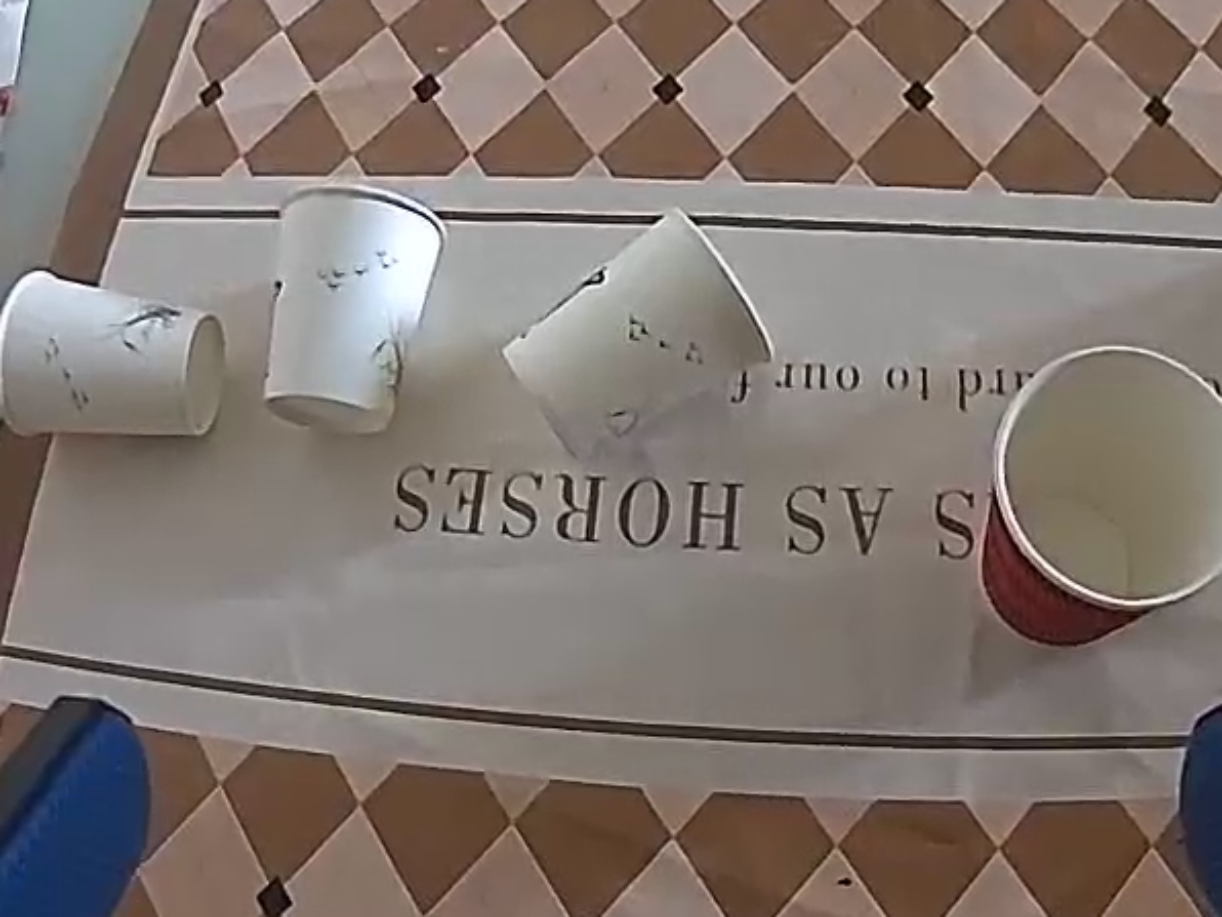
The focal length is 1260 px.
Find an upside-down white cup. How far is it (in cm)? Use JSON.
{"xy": [353, 308], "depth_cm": 50.4}
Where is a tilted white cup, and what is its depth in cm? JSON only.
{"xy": [640, 335], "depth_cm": 48.4}
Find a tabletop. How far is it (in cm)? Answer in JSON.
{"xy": [76, 17], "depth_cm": 68.6}
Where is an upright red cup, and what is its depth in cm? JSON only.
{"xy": [1112, 499], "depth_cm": 46.3}
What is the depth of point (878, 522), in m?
0.50
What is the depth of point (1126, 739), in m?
0.45
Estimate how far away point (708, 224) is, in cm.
57.8
